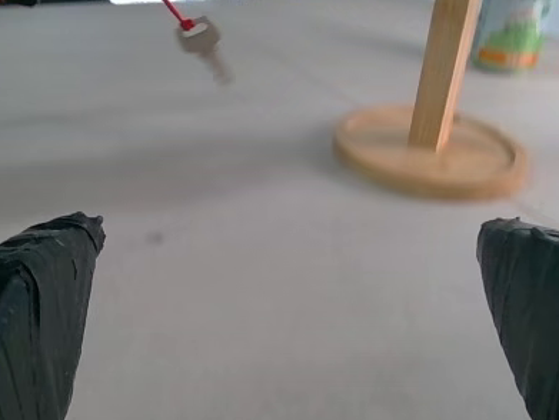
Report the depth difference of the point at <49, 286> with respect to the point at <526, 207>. -262 mm
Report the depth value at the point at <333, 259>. 280 mm
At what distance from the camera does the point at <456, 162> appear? 356 mm
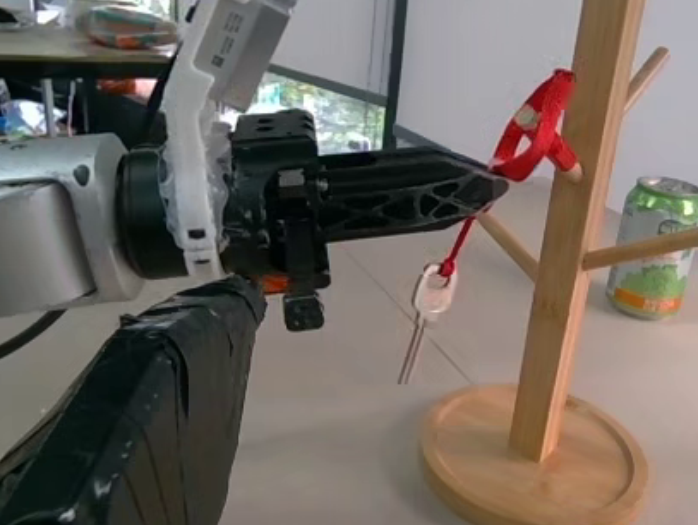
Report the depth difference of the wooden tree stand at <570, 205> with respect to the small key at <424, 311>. -50 mm
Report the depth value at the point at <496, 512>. 321 mm
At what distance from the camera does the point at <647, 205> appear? 524 mm
